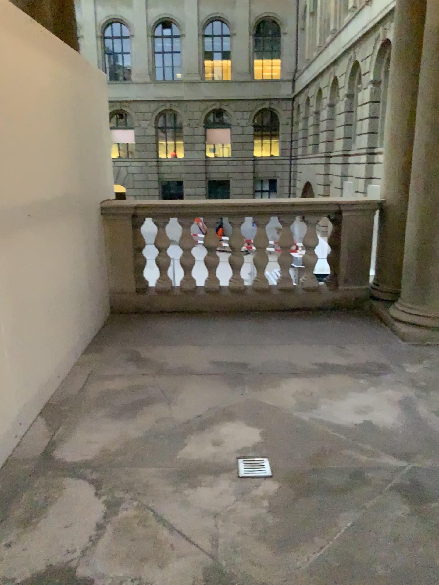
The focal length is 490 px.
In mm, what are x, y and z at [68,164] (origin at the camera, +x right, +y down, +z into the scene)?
(-1026, -832, 3320)

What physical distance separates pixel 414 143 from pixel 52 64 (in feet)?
8.95

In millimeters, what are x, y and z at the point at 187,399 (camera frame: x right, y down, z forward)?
(-177, 649, 2766)

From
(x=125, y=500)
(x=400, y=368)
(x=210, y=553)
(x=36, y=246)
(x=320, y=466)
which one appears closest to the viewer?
(x=210, y=553)

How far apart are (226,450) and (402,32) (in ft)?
11.4

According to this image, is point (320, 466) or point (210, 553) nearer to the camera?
point (210, 553)

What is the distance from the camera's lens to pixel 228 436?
239cm

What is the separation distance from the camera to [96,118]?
13.0 ft

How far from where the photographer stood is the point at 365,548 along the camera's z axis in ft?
5.56

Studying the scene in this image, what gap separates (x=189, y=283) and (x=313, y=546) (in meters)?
2.98

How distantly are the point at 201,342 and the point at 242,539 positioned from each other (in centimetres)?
195

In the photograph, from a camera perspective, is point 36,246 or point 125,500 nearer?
point 125,500

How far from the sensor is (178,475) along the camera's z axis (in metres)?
2.09

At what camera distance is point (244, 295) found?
4.41 meters

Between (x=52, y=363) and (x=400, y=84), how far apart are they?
3.41 metres

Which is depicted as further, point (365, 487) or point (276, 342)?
point (276, 342)

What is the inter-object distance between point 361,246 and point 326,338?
1045 mm

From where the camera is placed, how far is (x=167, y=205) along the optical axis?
13.8 ft

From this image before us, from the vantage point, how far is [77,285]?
11.4 feet

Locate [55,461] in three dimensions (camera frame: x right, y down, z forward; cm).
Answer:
(-74, 79, 219)

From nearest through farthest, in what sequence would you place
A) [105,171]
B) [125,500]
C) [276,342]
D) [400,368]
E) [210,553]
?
[210,553]
[125,500]
[400,368]
[276,342]
[105,171]

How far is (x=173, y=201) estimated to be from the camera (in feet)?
13.8

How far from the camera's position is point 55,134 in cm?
303
